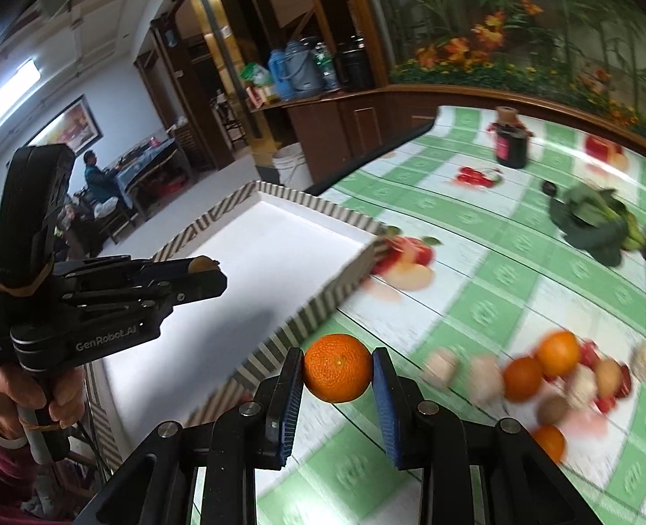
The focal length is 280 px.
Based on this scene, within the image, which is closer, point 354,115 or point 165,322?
point 165,322

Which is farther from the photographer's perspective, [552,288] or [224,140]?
[224,140]

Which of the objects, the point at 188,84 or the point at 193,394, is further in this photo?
the point at 188,84

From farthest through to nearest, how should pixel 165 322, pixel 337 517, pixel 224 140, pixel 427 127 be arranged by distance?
1. pixel 224 140
2. pixel 427 127
3. pixel 165 322
4. pixel 337 517

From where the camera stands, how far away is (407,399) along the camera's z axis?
77 millimetres

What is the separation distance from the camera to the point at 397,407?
7.3 centimetres

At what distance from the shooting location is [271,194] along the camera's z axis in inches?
14.71

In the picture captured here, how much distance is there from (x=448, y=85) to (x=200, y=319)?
128.1cm

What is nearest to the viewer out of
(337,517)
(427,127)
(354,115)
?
(337,517)

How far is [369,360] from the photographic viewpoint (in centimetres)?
10.8

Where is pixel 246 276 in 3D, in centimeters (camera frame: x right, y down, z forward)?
(-8.2, 1.4, 28.7)

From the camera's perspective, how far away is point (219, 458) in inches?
2.03

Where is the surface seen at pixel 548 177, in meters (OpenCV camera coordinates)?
(0.333, -0.138, 0.295)

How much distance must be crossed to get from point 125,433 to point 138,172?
3657mm

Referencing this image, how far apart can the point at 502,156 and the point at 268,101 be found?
1.715 m

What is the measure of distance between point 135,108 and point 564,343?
5266 mm

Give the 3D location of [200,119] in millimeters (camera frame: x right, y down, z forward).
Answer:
(-1601, -1896, 2994)

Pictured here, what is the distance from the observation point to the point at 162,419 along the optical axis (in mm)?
185

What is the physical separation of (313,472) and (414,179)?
364 millimetres

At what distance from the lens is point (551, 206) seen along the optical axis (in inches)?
9.13

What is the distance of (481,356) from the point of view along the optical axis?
5.74 inches

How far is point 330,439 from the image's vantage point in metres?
0.153
